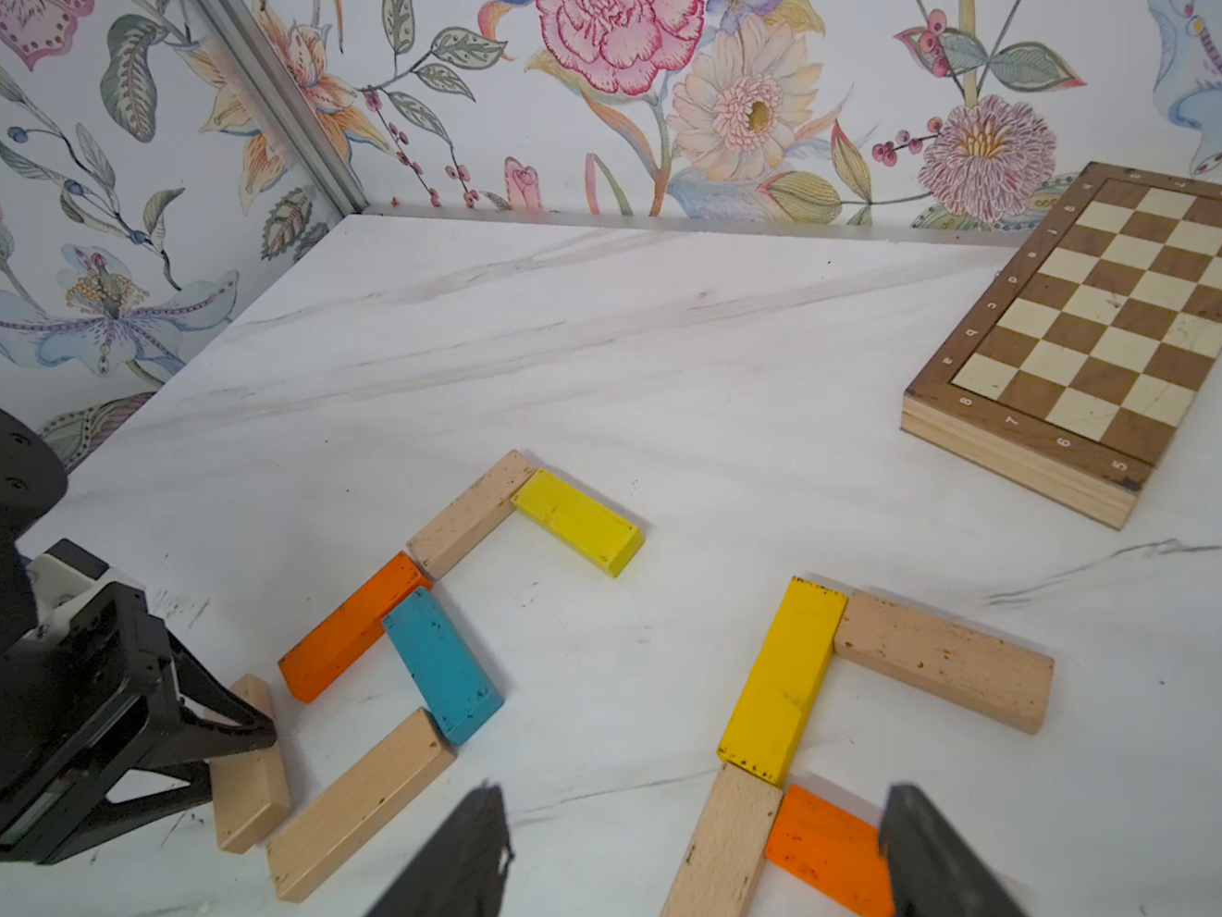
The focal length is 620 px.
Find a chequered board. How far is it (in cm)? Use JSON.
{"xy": [1088, 343], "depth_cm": 34.3}
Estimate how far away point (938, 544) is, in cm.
32.8
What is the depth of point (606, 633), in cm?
34.2
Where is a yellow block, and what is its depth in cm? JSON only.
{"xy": [773, 710], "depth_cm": 28.3}
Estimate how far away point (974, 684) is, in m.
0.27
